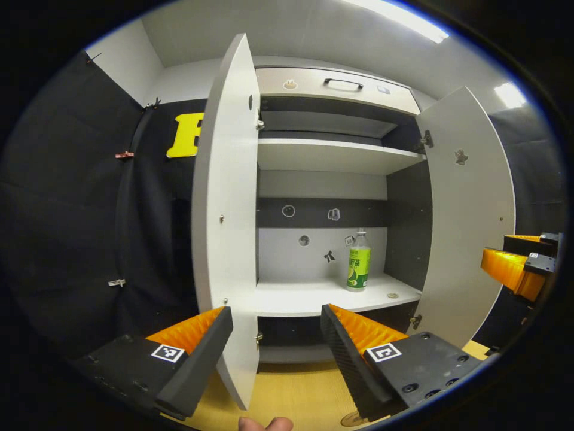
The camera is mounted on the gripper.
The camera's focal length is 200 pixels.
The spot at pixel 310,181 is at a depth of 0.69 meters.
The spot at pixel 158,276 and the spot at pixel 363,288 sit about 0.90 meters from each other.
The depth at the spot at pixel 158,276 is 0.74 meters.
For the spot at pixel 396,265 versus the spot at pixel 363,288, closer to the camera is the spot at pixel 363,288.
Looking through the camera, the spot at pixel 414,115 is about 0.41 meters away.
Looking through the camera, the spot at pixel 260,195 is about 0.67 meters away.
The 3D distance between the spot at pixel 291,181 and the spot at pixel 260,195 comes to 0.13 meters.
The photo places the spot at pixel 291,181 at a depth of 0.68 meters.
